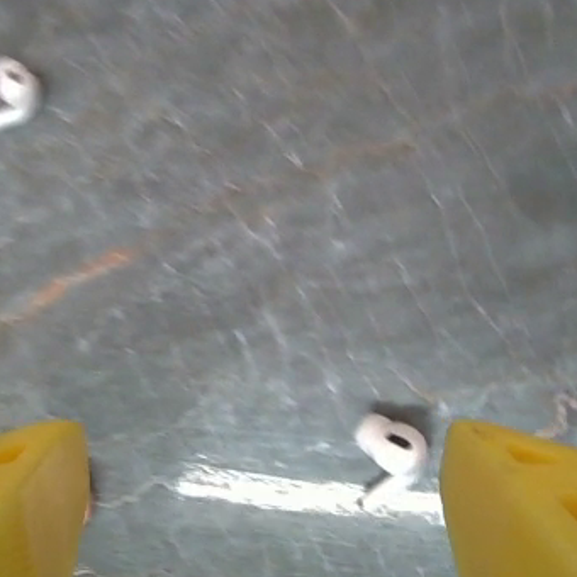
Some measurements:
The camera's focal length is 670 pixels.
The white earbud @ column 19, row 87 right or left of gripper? left
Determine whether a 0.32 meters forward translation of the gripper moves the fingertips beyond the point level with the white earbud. yep
